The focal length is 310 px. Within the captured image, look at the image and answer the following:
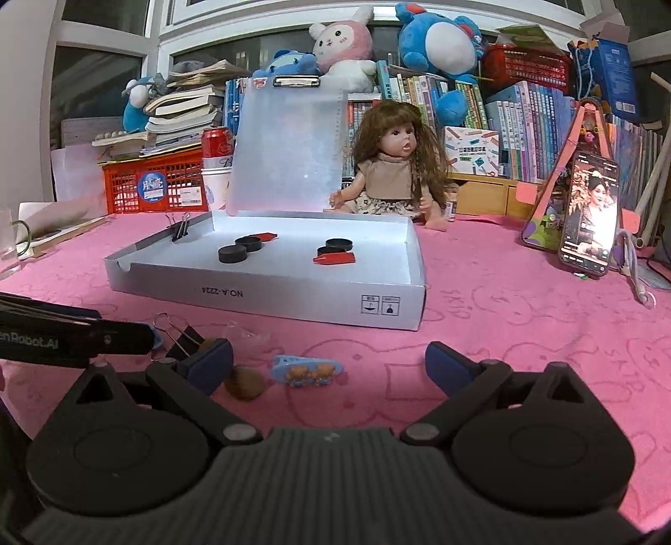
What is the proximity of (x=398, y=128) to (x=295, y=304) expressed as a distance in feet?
1.301

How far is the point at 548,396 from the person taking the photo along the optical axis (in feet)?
0.206

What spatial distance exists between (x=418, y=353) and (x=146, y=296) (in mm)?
240

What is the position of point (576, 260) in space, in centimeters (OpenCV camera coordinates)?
(31.4, -0.9, 31.2)

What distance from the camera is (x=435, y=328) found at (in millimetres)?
222

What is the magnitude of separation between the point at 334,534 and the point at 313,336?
0.181 meters

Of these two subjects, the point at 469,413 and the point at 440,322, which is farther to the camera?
the point at 440,322

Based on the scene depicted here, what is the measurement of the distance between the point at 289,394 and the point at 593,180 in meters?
0.445

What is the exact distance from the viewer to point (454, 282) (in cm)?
30.3

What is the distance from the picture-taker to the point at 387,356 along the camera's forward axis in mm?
194

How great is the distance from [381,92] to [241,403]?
25.88 inches

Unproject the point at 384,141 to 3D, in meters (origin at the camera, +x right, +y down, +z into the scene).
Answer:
(0.090, -0.216, 0.504)

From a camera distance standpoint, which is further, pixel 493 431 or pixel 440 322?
pixel 440 322

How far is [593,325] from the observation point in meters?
0.205

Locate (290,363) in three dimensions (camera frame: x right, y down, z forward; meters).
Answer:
(-0.023, 0.053, 0.164)

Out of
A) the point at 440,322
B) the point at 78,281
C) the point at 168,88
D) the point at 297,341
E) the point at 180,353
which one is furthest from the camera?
the point at 168,88

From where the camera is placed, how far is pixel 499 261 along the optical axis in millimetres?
359

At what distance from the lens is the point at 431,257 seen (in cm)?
37.1

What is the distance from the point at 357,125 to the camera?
58.0cm

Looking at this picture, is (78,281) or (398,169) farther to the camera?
(398,169)

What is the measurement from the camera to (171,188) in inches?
26.20

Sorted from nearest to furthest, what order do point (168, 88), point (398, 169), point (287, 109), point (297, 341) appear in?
point (297, 341) < point (398, 169) < point (287, 109) < point (168, 88)

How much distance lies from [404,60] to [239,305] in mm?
621
